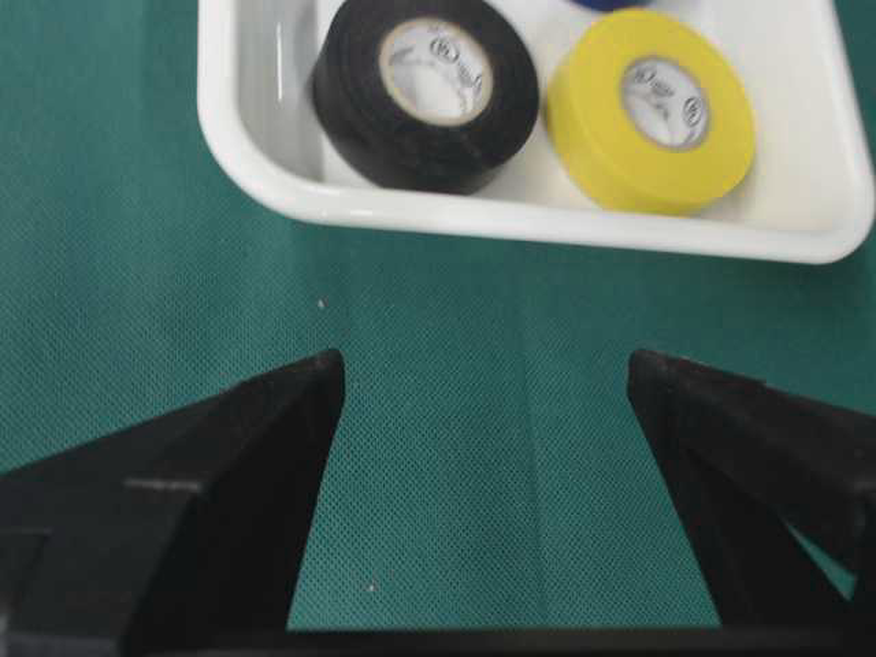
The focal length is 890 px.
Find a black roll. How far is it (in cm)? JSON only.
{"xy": [356, 101], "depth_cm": 26.5}
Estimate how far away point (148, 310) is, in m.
0.247
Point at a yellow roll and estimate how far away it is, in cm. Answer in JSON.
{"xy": [589, 125], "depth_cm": 29.3}
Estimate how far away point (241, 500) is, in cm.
10.0
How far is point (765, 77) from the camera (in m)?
0.336
